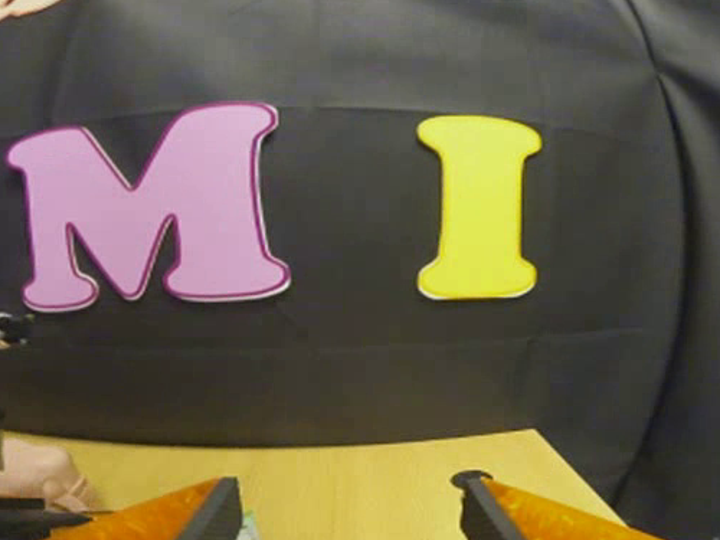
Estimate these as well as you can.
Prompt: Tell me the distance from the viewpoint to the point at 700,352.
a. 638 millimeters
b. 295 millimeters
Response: a.

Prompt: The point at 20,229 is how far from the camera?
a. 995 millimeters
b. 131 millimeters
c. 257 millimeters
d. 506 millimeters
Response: d.

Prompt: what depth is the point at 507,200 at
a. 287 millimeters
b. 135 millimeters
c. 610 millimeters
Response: c.

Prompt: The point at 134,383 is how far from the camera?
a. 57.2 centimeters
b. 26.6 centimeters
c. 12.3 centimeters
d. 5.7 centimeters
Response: a.

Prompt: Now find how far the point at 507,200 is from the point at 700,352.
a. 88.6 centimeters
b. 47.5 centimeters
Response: b.

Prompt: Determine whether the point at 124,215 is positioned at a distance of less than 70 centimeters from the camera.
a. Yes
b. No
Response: a.

